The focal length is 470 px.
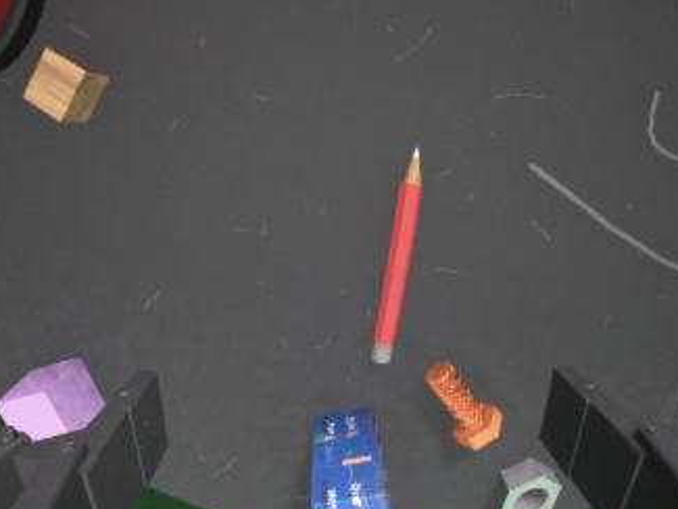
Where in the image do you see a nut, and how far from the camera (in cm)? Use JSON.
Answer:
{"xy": [522, 480], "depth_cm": 25.9}

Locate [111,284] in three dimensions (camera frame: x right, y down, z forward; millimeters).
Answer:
(-123, 17, 236)

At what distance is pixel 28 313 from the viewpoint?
240 mm

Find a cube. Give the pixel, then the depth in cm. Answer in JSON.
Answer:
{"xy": [65, 86], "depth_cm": 18.3}

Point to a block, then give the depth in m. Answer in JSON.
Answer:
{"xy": [53, 401], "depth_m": 0.210}

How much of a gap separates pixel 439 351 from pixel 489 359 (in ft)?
0.10

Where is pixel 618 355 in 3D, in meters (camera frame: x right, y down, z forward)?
(0.176, 0.065, 0.257)

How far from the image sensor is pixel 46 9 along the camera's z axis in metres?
0.20

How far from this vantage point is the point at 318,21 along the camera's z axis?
0.20 meters

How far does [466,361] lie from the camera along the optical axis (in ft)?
0.83

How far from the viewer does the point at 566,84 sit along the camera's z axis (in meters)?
0.21

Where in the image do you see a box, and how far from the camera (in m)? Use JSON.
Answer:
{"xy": [355, 503], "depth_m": 0.188}

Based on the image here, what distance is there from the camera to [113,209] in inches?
8.88

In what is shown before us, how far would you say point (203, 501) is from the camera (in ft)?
0.91

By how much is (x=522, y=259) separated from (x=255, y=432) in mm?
180

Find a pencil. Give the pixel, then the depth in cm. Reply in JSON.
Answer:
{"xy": [397, 261], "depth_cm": 22.6}

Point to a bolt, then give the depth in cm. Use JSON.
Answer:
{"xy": [464, 407], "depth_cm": 23.9}

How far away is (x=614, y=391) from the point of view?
0.26 meters
